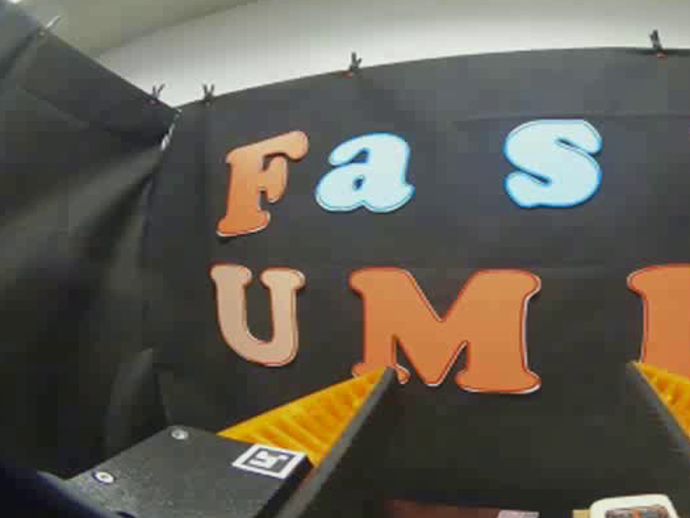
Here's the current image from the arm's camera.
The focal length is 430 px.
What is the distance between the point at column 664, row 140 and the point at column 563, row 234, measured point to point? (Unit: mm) It's about 288 mm.
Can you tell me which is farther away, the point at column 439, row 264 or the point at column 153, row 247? Looks like the point at column 153, row 247.
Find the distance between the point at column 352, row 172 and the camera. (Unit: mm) I'd estimate 853 mm.
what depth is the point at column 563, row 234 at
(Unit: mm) 646 mm from the camera.
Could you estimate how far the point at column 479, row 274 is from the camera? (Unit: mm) 702 mm, roughly.
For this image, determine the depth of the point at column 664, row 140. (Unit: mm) Looks like 582 mm.
